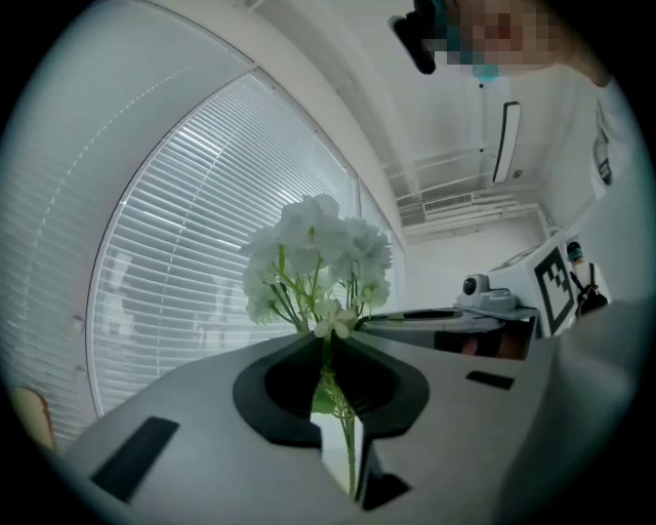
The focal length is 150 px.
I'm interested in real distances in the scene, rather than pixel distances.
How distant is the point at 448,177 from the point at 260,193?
10.496 feet

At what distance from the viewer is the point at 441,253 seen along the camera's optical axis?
2745 millimetres

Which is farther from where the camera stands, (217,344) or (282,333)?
(282,333)

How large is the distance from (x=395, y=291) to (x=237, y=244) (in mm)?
1765

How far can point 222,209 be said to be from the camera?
365 millimetres

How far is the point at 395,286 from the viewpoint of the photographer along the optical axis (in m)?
1.782

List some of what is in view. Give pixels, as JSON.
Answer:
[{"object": "green stems", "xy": [345, 432]}]

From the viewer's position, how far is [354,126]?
1.553 m

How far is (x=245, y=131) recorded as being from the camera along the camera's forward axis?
0.427 meters

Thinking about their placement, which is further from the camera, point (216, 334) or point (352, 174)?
point (352, 174)

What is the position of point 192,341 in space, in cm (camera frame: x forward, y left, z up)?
(25.5, 30.3, -18.3)

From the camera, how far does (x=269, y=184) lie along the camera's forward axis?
1.655 feet

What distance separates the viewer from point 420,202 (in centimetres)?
275.6

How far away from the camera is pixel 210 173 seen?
335 mm

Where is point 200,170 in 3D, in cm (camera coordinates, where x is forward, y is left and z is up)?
(31.1, 34.3, 24.2)

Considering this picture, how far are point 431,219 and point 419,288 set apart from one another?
1.361 meters

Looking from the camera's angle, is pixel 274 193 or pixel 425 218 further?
pixel 425 218

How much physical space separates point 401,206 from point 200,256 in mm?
3524
